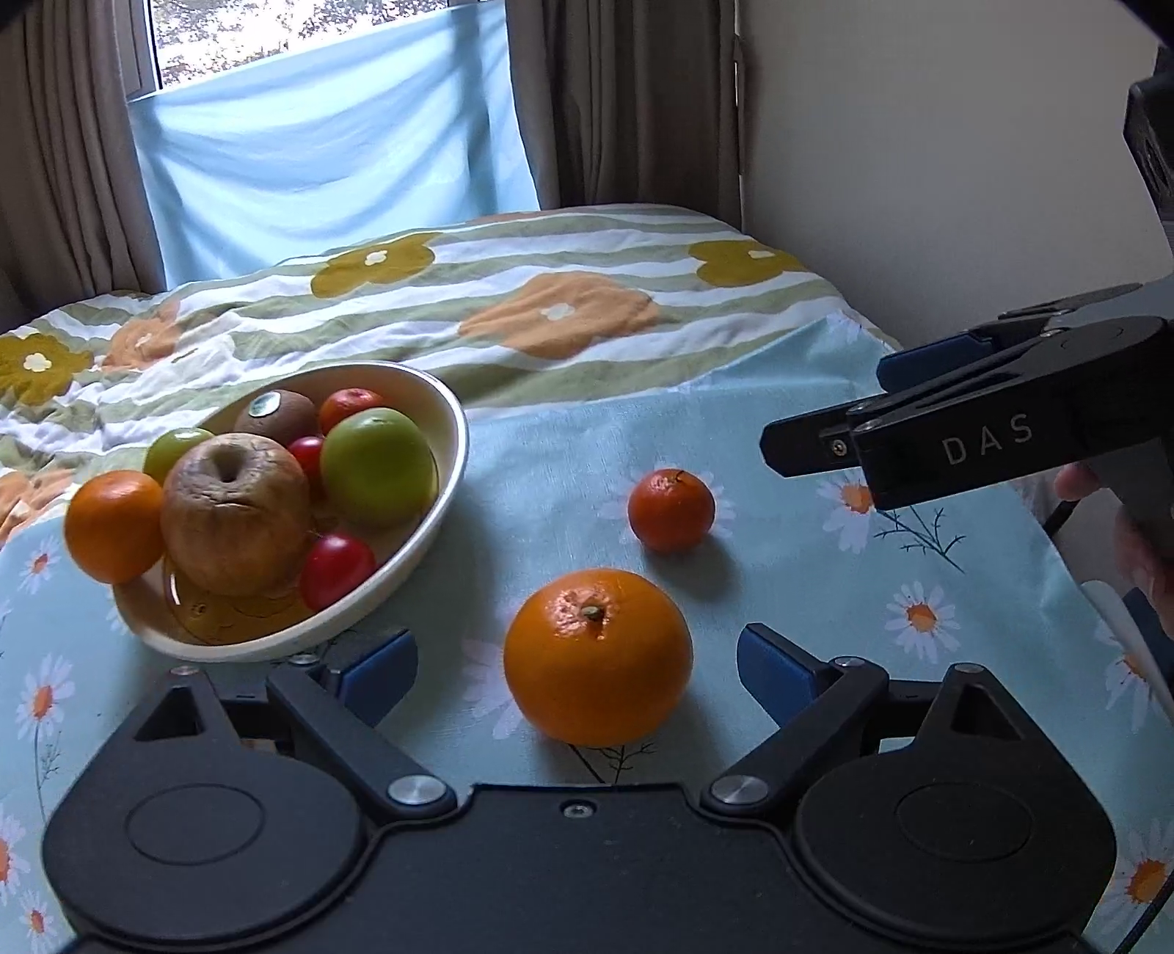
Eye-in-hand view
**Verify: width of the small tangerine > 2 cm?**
Yes.

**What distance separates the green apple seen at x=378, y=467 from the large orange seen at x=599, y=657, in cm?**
My estimate is 13.0 cm.

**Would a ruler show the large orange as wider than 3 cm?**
Yes.

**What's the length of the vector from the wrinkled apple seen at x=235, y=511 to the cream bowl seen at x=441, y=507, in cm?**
Around 8.4 cm.

